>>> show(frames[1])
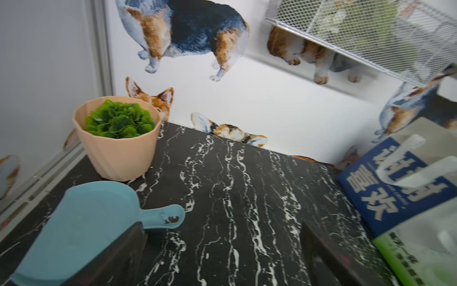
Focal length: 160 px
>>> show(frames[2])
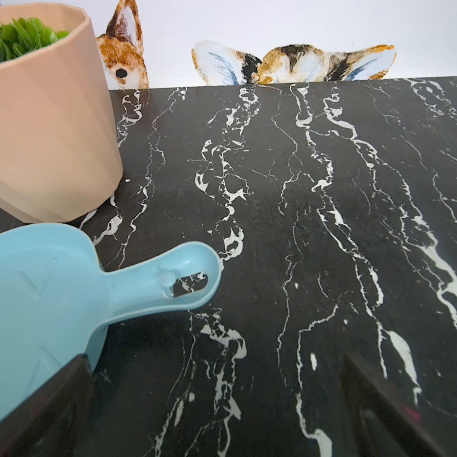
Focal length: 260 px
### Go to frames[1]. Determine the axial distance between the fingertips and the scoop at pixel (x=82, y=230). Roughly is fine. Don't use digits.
nine centimetres

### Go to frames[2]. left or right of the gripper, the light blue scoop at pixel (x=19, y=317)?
left

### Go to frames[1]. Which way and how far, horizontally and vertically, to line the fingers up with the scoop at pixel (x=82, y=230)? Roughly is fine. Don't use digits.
twenty-one centimetres to the left; thirteen centimetres down

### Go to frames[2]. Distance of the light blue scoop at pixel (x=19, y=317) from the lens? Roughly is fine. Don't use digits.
sixteen centimetres

